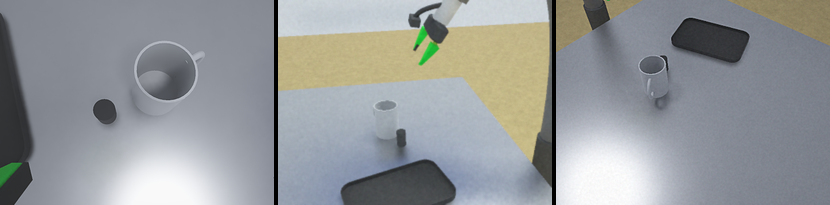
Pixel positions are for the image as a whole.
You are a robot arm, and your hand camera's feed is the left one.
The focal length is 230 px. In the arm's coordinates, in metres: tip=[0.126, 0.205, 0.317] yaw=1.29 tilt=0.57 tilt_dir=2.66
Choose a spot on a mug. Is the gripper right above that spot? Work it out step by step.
Mug: pixel (163, 76)
Going straight down, the gripper lands at: (132, 154)
Error right in the image ≈ 0.050 m
Error up in the image ≈ 0.129 m
Image right, in the arm's axes = (cos(yaw), sin(yaw)) = (cos(1.29), sin(1.29)) = (0.277, 0.961)
Image up, in the arm's axes = (-sin(yaw), cos(yaw)) = (-0.961, 0.277)
Move = error right * image right + error up * image up = 0.050 * (0.277, 0.961) + 0.129 * (-0.961, 0.277) = (-0.110, 0.084) m
New position = tip + move = (0.126, 0.205) + (-0.110, 0.084) = (0.016, 0.289) m
Length of the move = sqrt((-0.110)^2 + 0.084^2) = 0.138 m
Lined up (within 0.02 m)? 0.138 >= 0.02, so no
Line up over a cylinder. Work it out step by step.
Cylinder: pixel (105, 111)
Going straight down, the gripper lands at: (132, 154)
Error right in the image ≈ -0.040 m
Error up in the image ≈ 0.060 m
Image right, in the arm's axes = (cos(yaw), sin(yaw)) = (cos(1.29), sin(1.29)) = (0.277, 0.961)
Image up, in the arm's axes = (-sin(yaw), cos(yaw)) = (-0.961, 0.277)
Move = error right * image right + error up * image up = -0.040 * (0.277, 0.961) + 0.060 * (-0.961, 0.277) = (-0.069, -0.022) m
New position = tip + move = (0.126, 0.205) + (-0.069, -0.022) = (0.057, 0.183) m
Length of the move = sqrt((-0.069)^2 + (-0.022)^2) = 0.072 m
Already lined up (within 0.02 m)? 0.072 >= 0.02, so no
